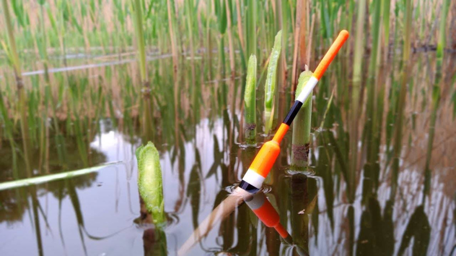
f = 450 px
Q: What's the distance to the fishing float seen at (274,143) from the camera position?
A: 259 mm
